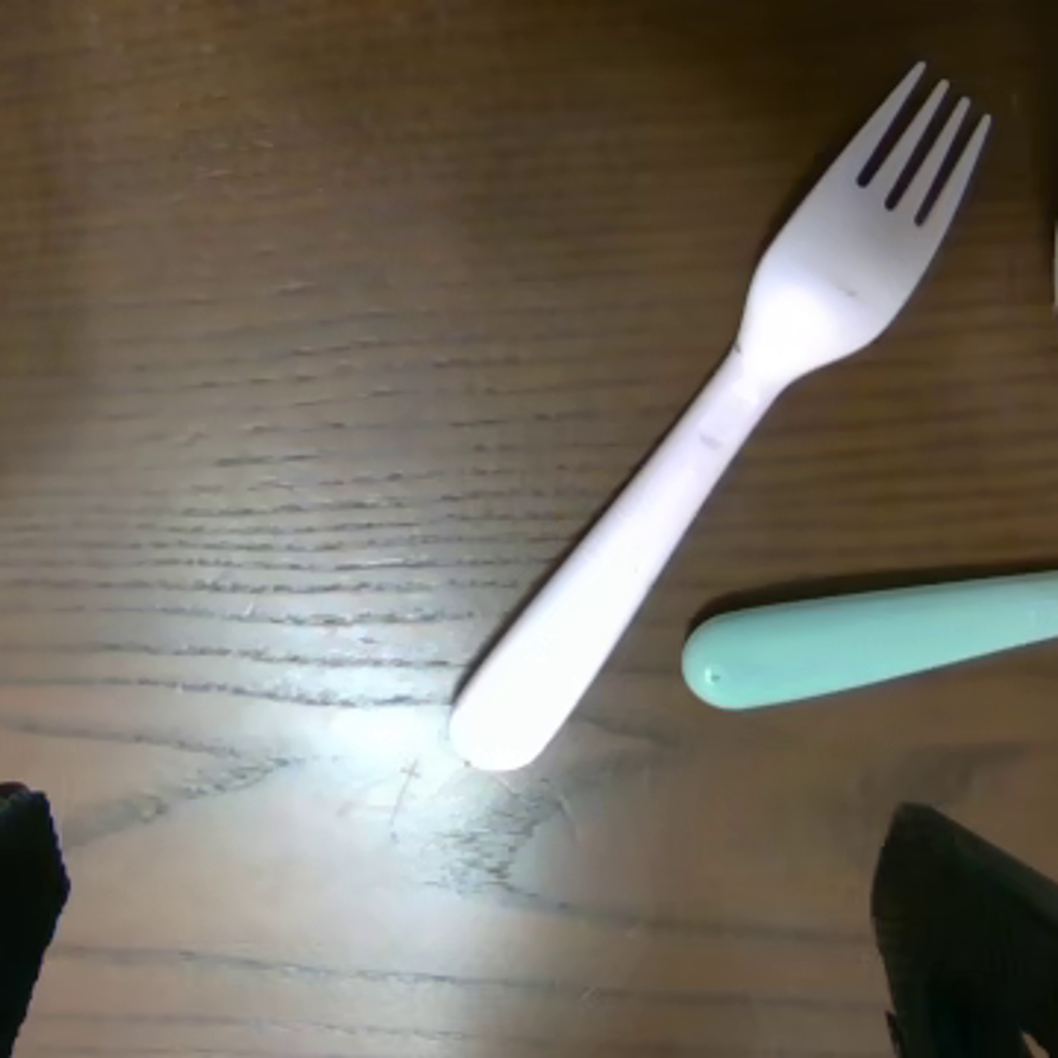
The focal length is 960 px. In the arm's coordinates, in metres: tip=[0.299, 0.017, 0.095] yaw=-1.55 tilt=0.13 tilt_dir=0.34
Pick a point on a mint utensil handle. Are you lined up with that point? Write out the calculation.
Mint utensil handle: pixel (771, 656)
Where the gripper would land: (477, 537)
Error right in the picture ~ 0.063 m
Error up in the picture ~ -0.024 m
Picture right, in the arm's axes = (cos(yaw), sin(yaw)) = (cos(-1.55), sin(-1.55)) = (0.021, -1.000)
Picture up, in the arm's axes = (-sin(yaw), cos(yaw)) = (1.000, 0.021)
Move = error right * picture right + error up * picture up = 0.063 * (0.021, -1.000) + (-0.024) * (1.000, 0.021) = (-0.023, -0.064) m
New position = tip + move = (0.299, 0.017) + (-0.023, -0.064) = (0.276, -0.047) m
Length of the move = sqrt((-0.023)**2 + (-0.064)**2) = 0.068 m
Lined up (within 0.02 m)? 0.068 >= 0.02, so no
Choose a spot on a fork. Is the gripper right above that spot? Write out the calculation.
Fork: pixel (856, 245)
Where the gripper would land: (477, 537)
Error right in the picture ~ 0.066 m
Error up in the picture ~ 0.059 m
Picture right, in the arm's axes = (cos(yaw), sin(yaw)) = (cos(-1.55), sin(-1.55)) = (0.021, -1.000)
Picture up, in the arm's axes = (-sin(yaw), cos(yaw)) = (1.000, 0.021)
Move = error right * picture right + error up * picture up = 0.066 * (0.021, -1.000) + 0.059 * (1.000, 0.021) = (0.060, -0.065) m
New position = tip + move = (0.299, 0.017) + (0.060, -0.065) = (0.359, -0.048) m
Length of the move = sqrt(0.060**2 + (-0.065)**2) = 0.088 m
Lined up (within 0.02 m)? 0.088 >= 0.02, so no
